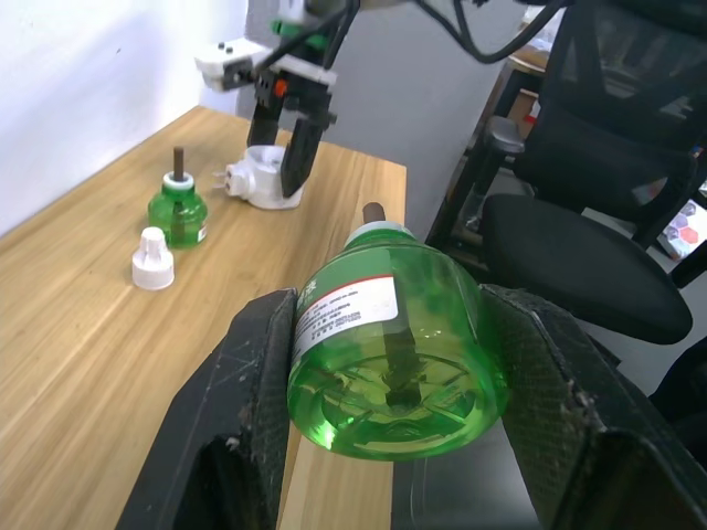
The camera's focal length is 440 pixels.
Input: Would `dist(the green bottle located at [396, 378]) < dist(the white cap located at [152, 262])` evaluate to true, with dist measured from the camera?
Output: Yes
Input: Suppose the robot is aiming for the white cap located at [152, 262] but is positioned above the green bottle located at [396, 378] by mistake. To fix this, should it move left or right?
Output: Left
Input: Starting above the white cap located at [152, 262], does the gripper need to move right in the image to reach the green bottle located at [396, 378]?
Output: Yes
